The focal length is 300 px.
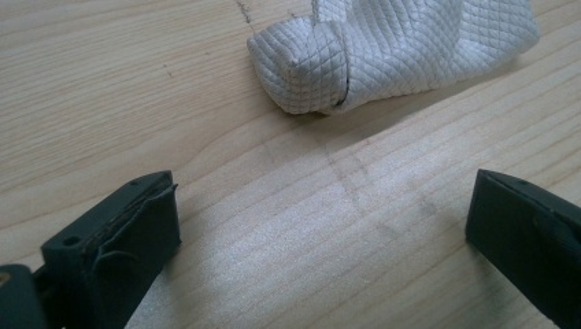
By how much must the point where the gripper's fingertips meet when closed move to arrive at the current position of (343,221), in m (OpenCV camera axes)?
(0.008, 0.011, -0.014)

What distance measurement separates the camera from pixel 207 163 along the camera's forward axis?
109 mm

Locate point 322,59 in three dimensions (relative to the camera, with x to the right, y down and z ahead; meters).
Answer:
(0.010, -0.034, 0.096)

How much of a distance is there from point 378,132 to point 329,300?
6.3 cm

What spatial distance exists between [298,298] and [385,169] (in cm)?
5.3

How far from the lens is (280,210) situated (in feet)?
0.332

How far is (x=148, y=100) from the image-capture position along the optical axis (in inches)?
4.81

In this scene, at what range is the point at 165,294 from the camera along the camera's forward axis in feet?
0.294

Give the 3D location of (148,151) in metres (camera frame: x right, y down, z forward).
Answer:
(-0.053, -0.005, 0.112)

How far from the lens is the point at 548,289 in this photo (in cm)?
6.2

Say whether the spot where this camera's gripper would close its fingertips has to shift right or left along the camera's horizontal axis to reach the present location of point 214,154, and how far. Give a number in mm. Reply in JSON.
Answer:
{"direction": "left", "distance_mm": 38}

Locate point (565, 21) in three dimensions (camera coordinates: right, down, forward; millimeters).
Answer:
(129, -68, 140)

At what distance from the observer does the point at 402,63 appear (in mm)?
100

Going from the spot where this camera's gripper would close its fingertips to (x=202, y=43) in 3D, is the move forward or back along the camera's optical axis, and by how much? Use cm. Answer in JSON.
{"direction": "forward", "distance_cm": 2.3}

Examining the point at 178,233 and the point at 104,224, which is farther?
the point at 178,233

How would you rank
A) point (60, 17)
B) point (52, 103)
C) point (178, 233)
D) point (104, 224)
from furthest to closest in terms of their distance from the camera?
point (60, 17) → point (52, 103) → point (178, 233) → point (104, 224)

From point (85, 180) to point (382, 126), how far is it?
0.368 ft

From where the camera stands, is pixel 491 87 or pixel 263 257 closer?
pixel 263 257

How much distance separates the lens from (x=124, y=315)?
6.4 centimetres

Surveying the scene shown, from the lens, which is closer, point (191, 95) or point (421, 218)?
point (421, 218)

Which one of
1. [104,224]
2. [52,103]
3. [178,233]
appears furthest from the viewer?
[52,103]

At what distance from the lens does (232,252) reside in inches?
3.75

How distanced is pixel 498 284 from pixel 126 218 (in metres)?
0.106

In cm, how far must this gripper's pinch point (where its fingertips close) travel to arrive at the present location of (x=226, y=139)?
3.8

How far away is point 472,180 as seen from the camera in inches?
4.15

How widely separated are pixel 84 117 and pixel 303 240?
0.100m

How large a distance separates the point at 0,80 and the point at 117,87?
51mm
